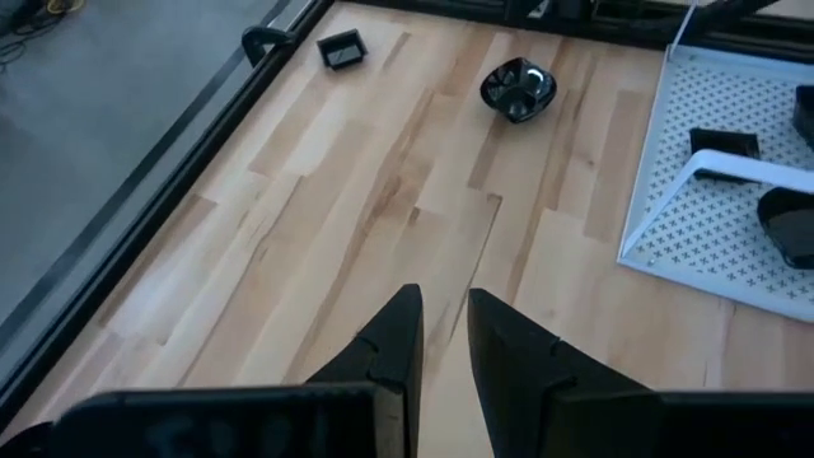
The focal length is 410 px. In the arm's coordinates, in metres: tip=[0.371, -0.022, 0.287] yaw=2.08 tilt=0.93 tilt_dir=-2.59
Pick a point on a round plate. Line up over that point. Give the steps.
Round plate: pixel (518, 88)
Where the gripper would land: (440, 438)
Gap right in the image ≈ 0.106 m
Gap up in the image ≈ 0.366 m
Image right, in the arm's axes = (cos(yaw), sin(yaw)) = (cos(2.08), sin(2.08)) = (-0.487, 0.873)
Image up, in the arm's axes = (-sin(yaw), cos(yaw)) = (-0.873, -0.487)
Move = gap right × image right + gap up × image up = 0.106 × (-0.487, 0.873) + 0.366 × (-0.873, -0.487) = (-0.371, -0.086) m
Goal = tip + move = (0.371, -0.022) + (-0.371, -0.086) = (0.000, -0.108) m
Distance to move = √((-0.371)² + (-0.086)²) = 0.381 m
Lined up to begin with (within 0.02 m)? 0.381 ≥ 0.02, so no
